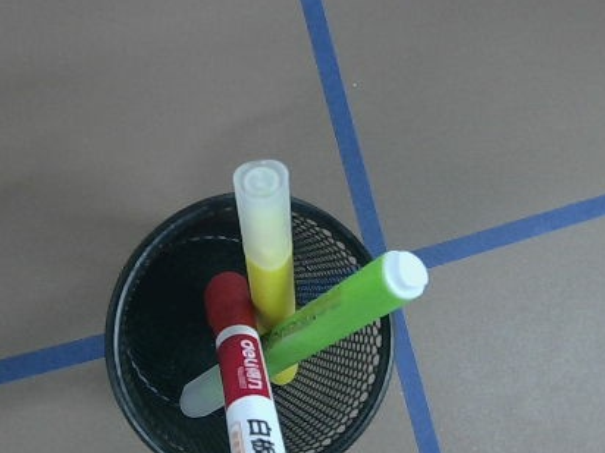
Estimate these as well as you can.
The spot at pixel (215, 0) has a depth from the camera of 31 cm.
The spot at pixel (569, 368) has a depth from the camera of 34 cm.
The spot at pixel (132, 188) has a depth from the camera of 29 cm.
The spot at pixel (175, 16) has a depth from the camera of 31 cm.
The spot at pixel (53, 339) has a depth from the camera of 28 cm.
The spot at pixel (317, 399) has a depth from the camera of 25 cm.
